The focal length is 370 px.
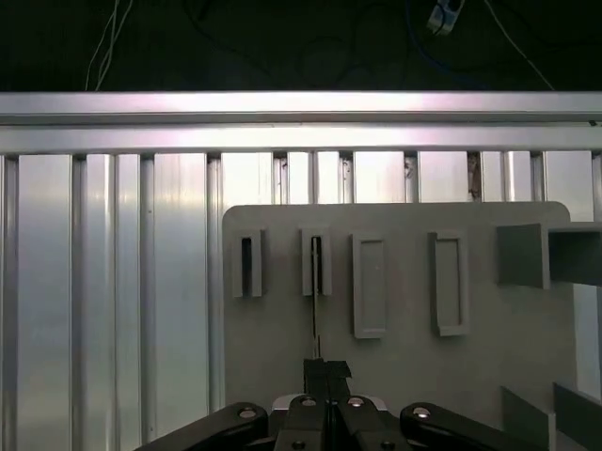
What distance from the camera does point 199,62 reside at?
105.9 centimetres

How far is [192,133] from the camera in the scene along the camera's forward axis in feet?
0.735

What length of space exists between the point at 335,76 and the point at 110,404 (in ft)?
3.393

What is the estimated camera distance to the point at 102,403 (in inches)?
8.46

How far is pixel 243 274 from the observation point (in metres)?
0.194

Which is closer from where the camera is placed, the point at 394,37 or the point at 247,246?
the point at 247,246

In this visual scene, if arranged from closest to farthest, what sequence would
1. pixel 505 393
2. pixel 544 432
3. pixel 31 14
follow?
pixel 544 432 → pixel 505 393 → pixel 31 14

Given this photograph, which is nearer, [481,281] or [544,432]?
[544,432]

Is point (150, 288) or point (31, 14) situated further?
point (31, 14)

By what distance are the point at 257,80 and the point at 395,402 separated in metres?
1.014

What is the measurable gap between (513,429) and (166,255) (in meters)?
0.221

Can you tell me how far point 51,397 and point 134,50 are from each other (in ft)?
3.595

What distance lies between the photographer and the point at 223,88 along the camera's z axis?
3.470ft

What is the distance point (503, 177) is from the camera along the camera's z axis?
23.0cm

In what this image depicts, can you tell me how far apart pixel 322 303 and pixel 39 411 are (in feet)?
0.575

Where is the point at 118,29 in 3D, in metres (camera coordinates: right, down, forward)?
(-0.522, -0.581, 1.061)

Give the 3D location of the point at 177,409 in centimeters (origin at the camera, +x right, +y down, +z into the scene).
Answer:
(-7.1, 10.4, 21.6)

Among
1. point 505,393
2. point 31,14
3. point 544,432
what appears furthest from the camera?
point 31,14

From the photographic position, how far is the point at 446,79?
1.080 meters

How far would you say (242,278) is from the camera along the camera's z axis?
0.629ft

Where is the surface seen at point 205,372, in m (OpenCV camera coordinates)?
(-0.055, 0.083, 0.217)

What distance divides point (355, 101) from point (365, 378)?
0.164m

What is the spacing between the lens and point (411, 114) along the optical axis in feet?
0.748
